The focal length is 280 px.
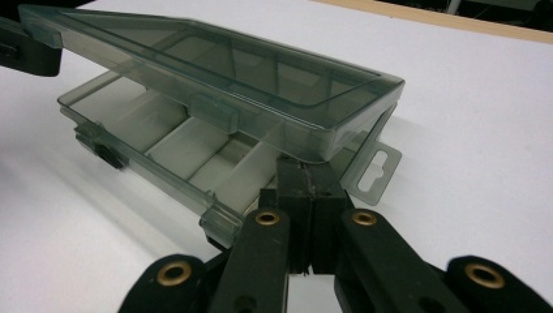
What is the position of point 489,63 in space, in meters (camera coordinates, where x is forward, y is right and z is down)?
(0.273, 0.208, -0.090)

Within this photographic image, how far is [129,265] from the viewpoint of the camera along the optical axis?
15.8cm

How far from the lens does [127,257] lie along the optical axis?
0.161 metres

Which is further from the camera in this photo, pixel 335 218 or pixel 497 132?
pixel 497 132

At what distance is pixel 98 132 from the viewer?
0.175 meters

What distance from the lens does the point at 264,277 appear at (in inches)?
2.06

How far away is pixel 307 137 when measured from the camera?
8.5 centimetres

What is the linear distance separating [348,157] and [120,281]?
0.140 meters

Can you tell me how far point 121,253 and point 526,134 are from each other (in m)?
0.288

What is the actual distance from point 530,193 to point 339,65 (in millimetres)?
146

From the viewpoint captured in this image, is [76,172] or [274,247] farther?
[76,172]

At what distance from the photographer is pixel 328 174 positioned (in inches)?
3.35

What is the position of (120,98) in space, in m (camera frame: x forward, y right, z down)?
(0.227, -0.125, -0.046)

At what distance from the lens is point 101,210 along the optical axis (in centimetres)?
18.2

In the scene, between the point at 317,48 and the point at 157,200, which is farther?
the point at 317,48

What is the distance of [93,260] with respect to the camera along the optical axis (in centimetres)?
16.1

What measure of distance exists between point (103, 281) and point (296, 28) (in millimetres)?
317

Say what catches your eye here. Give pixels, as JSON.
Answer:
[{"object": "lid", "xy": [215, 61]}]
